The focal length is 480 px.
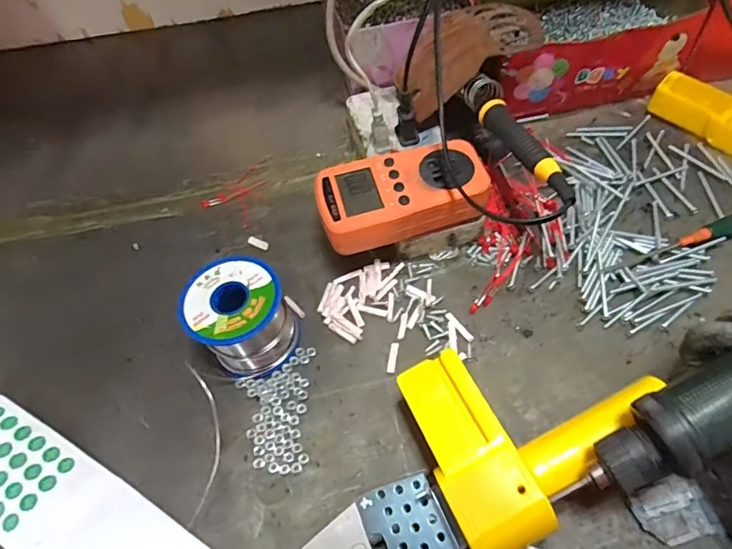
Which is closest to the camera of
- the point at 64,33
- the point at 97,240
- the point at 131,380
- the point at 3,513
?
the point at 3,513

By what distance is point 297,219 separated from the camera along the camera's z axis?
1.458 feet

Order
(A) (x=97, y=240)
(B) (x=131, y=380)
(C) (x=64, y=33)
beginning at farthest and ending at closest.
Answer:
(C) (x=64, y=33)
(A) (x=97, y=240)
(B) (x=131, y=380)

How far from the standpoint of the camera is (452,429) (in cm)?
28.0

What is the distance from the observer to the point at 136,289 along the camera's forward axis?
41.8 centimetres

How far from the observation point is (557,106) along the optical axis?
47.8cm

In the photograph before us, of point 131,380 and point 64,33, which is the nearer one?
point 131,380

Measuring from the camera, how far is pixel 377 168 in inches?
14.83

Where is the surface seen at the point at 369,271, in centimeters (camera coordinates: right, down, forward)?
(0.4, -0.3, 39.6)

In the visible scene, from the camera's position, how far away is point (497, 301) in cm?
37.6

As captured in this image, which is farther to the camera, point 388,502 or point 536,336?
point 536,336

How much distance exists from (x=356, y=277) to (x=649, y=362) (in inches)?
9.04

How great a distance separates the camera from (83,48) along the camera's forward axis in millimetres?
604

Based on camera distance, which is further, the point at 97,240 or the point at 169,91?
the point at 169,91

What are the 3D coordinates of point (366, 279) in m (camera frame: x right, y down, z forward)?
(0.002, 0.004, 0.392)

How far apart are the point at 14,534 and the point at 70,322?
152 millimetres

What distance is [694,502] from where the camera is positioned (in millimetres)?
282

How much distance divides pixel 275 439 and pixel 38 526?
14.7 centimetres

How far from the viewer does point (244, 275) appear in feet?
1.115

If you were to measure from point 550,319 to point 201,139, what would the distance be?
38.7 cm

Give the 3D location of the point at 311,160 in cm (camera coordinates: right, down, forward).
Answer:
(-5.2, -11.2, 48.4)

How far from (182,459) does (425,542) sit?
172 millimetres

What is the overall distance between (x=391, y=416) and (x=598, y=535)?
14.7 centimetres
